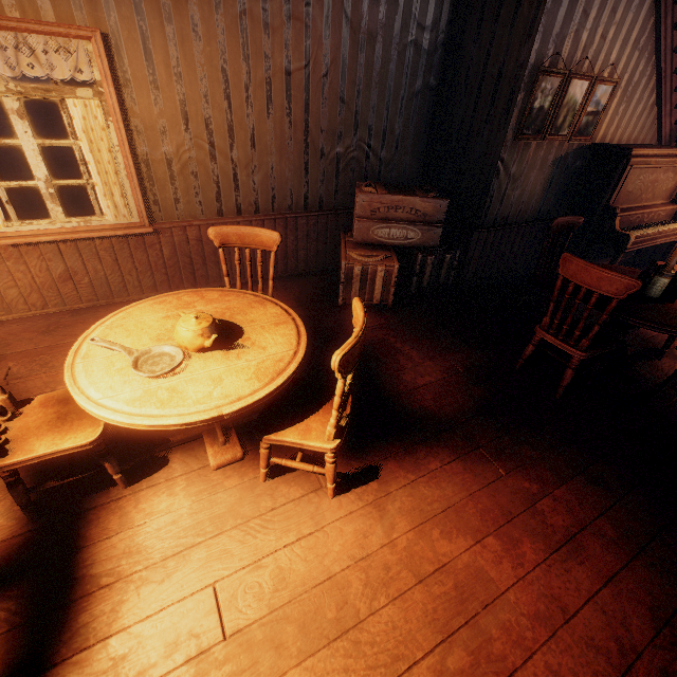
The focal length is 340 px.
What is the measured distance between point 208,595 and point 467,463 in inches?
71.6

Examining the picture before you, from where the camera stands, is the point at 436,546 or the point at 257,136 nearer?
the point at 436,546

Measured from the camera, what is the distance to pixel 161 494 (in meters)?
2.15

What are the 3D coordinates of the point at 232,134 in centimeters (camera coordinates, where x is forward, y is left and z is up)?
(367, 115, 221)

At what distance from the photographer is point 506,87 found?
3.71m

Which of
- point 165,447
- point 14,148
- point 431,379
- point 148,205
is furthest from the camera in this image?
point 14,148

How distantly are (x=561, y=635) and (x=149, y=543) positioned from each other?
7.31 feet

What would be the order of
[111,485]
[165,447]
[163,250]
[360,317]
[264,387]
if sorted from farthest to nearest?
1. [163,250]
2. [165,447]
3. [111,485]
4. [264,387]
5. [360,317]

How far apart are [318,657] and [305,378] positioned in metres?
1.92

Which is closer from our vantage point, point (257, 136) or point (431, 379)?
point (431, 379)

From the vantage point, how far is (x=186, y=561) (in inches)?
73.3

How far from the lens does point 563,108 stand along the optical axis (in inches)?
156

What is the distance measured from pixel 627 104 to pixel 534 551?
5711 millimetres

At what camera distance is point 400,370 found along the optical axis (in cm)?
330

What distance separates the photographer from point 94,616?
165 centimetres

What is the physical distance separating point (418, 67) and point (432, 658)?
220 inches

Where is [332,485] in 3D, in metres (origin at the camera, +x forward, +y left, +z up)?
(2.13, 0.04, -0.92)

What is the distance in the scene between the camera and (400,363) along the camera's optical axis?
11.1ft

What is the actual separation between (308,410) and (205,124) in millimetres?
3241

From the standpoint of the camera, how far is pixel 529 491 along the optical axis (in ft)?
7.67

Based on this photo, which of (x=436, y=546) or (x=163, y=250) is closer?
(x=436, y=546)

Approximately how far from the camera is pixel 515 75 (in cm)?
359

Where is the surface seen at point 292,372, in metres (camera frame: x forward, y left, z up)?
(1.98, 0.27, -0.20)
